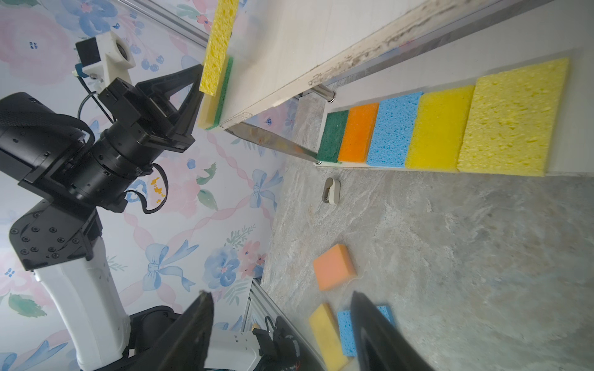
**Question:** In the unaltered camera image, is the blue sponge seen at x=397, y=112 to the right or left of the gripper?
**Answer:** right

**Question:** Which of the image's two halves, right or left, should you print if you want the blue sponge seen at x=397, y=112 out of the print?
**Answer:** left

**Question:** Moving the pale yellow sponge seen at x=512, y=115 the greatest distance sideways to touch a side border, which border, right or left, would it touch?
**Answer:** left

**Question:** Is the claim 'the blue sponge seen at x=397, y=112 is nearer the camera than the pale yellow sponge seen at x=512, y=115' false?
**Answer:** yes

